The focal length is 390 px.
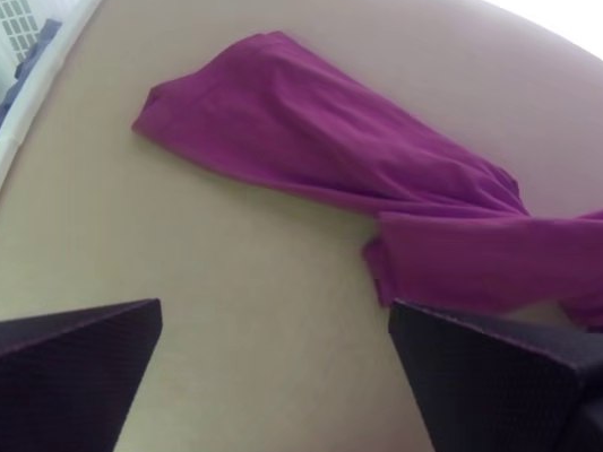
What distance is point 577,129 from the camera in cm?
40.5

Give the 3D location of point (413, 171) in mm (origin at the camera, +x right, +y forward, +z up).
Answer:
(88, 295, 42)

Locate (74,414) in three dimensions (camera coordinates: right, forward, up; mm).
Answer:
(-44, 61, -38)

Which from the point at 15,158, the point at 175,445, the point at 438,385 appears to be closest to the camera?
the point at 438,385

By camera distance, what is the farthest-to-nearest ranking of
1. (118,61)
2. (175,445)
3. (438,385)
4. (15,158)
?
(118,61)
(15,158)
(175,445)
(438,385)

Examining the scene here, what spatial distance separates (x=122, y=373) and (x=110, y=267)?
0.690ft

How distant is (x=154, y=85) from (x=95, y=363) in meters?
0.314

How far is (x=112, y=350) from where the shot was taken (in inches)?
3.03

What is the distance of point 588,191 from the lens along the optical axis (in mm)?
372

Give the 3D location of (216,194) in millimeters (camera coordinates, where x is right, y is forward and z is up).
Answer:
(-66, 299, 24)

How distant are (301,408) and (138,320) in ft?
0.657

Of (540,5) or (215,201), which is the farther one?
(540,5)

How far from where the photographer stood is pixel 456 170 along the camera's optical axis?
11.85 inches

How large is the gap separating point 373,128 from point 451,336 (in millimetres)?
267

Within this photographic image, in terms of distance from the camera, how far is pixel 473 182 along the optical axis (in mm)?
300

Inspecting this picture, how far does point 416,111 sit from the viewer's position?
36.0 cm

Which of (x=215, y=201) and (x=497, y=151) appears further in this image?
(x=497, y=151)

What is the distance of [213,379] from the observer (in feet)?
0.830

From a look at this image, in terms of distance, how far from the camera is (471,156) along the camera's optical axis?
326mm

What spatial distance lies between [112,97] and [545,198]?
17.41 inches

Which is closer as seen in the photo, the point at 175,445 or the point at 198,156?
the point at 175,445

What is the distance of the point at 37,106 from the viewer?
11.51 inches

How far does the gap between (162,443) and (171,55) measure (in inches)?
13.39
